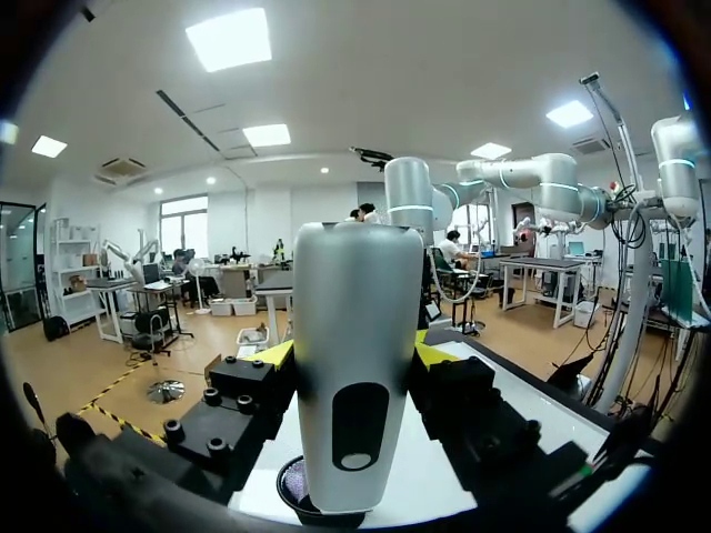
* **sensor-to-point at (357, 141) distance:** 3.32 meters
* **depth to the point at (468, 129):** 2.73 meters
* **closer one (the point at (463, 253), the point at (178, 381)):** the point at (178, 381)
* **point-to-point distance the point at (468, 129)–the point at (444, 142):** 0.59 meters
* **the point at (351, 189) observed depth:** 5.22 meters
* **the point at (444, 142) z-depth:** 3.29 meters
